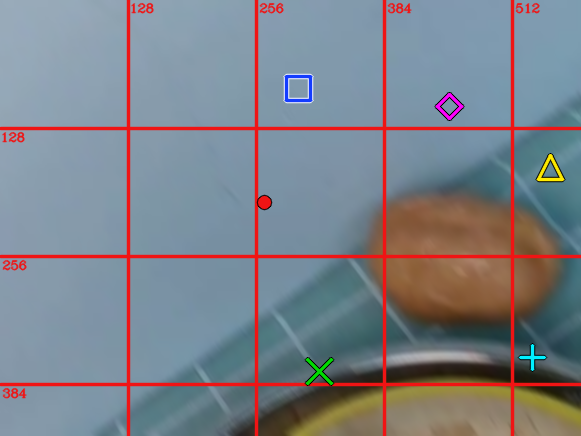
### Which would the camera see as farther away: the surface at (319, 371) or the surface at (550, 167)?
The surface at (550, 167).

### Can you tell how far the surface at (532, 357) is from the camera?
18.7 inches.

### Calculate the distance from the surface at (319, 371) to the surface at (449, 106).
6.1 inches.

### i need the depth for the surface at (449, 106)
23.0 inches.

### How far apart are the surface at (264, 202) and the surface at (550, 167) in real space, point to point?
6.4 inches.

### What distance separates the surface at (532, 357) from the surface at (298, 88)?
5.6 inches.

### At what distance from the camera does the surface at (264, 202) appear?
21.5 inches.

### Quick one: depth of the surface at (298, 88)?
20.3 inches.

